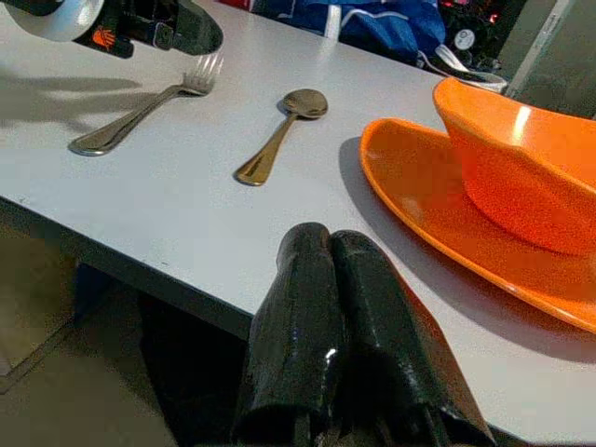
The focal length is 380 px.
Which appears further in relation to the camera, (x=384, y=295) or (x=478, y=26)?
(x=478, y=26)

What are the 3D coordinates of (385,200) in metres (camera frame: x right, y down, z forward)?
(0.051, -0.011, 0.218)

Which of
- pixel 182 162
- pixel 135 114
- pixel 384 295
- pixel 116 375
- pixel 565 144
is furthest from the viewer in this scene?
pixel 116 375

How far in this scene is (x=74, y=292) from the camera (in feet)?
2.772

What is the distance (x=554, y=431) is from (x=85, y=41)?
0.277m

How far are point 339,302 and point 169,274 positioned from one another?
0.345ft

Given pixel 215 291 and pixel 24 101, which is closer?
pixel 215 291

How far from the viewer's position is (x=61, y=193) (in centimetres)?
17.7

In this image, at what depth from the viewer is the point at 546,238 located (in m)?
0.216

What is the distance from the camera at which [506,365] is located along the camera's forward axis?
156 mm

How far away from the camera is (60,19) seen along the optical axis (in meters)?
0.181

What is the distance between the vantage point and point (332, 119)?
34.9cm

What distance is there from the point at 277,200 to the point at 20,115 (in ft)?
0.537

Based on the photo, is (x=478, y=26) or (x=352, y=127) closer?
(x=352, y=127)

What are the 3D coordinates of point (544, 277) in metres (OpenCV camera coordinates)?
(0.136, 0.031, 0.206)

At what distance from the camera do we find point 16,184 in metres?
0.174

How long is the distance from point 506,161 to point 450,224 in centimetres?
5.7

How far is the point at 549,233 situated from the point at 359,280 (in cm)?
19.2

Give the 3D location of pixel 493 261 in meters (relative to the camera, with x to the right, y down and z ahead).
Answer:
(0.108, 0.023, 0.207)

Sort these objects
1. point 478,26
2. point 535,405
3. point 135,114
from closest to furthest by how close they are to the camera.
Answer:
1. point 535,405
2. point 135,114
3. point 478,26

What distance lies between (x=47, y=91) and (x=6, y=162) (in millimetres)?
97

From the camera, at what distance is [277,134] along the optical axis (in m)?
0.284

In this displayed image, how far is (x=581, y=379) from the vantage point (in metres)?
0.159
